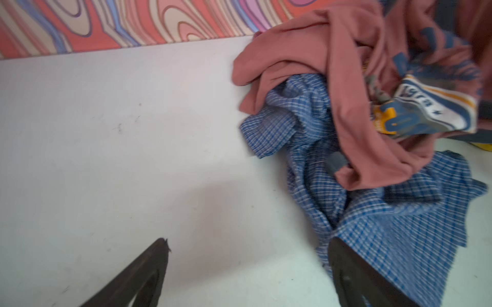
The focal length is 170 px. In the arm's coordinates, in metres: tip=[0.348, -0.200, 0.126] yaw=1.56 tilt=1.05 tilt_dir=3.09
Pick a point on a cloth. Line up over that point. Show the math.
Cloth: at (400, 223)
Going straight down, the gripper lands at: (238, 261)
Offset right in the picture ≈ 0.187 m
Offset up in the picture ≈ 0.033 m
Picture right, in the arm's axes = (cos(yaw), sin(yaw)) = (cos(1.56), sin(1.56)) = (0.011, 1.000)
Picture up, in the arm's axes = (-sin(yaw), cos(yaw)) = (-1.000, 0.011)
Move = offset right × picture right + offset up × picture up = 0.187 × (0.011, 1.000) + 0.033 × (-1.000, 0.011) = (-0.031, 0.187) m
New position = tip + move = (0.348, -0.200) + (-0.031, 0.187) = (0.317, -0.013) m
Distance to move = √((-0.031)² + 0.187²) = 0.190 m
Lined up already (within 0.02 m)? 0.190 ≥ 0.02, so no
